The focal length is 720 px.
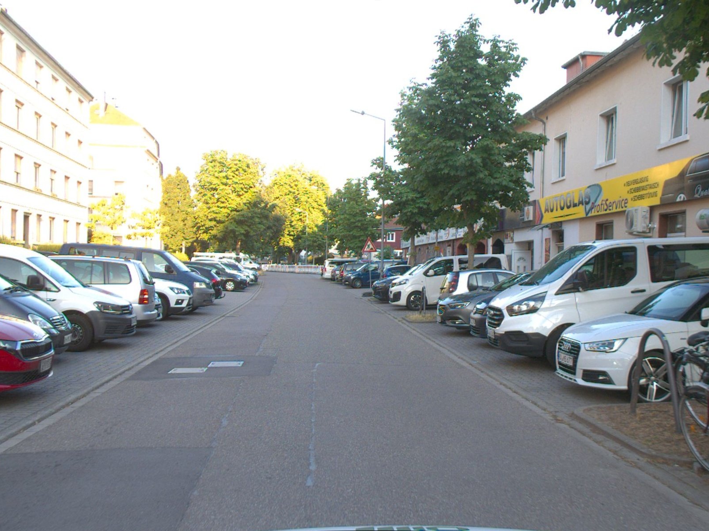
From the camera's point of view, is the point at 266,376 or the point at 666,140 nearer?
the point at 266,376

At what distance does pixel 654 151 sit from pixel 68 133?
4394 cm

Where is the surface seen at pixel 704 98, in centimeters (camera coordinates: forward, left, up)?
(729, -362, 165)

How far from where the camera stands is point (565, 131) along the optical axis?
89.5ft

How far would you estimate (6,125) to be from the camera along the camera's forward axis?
132ft

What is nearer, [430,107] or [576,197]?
[430,107]

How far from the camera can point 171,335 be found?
16764 mm

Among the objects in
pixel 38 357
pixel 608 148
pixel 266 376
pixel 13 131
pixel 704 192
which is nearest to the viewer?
pixel 38 357

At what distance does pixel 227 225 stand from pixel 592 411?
148ft

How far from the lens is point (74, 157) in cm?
5384

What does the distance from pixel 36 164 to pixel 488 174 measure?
33786 millimetres

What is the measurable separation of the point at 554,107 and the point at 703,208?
12.0m

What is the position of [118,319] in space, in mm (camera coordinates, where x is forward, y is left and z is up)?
(13096, 4282, -940)

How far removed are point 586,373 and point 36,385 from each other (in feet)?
21.0

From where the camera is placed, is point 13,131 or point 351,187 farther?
point 351,187

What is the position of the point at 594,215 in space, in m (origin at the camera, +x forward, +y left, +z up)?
(23.72, -8.03, 1.58)

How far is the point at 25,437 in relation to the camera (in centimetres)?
693

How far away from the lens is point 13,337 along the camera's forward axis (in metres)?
7.93

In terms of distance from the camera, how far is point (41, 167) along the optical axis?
46371 mm

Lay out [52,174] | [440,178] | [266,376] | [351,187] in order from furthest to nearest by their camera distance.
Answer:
[351,187], [52,174], [440,178], [266,376]

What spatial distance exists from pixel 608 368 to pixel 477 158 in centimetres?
1233

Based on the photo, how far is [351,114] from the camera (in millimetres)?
34342

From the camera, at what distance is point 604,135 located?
79.1 feet
